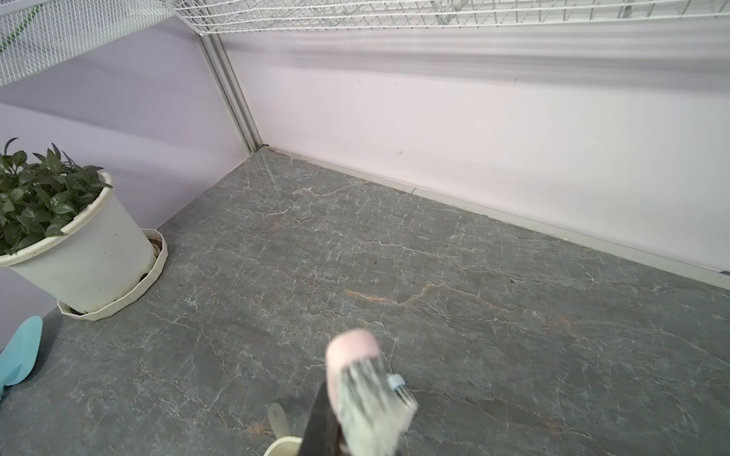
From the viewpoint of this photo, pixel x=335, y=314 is 38.7 centimeters away.
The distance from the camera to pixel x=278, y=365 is 35.3 centimeters.
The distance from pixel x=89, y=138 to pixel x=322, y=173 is 39.6 centimeters.
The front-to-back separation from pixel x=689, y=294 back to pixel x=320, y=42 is 12.0 centimeters.
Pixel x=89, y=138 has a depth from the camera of 49.3 centimeters.
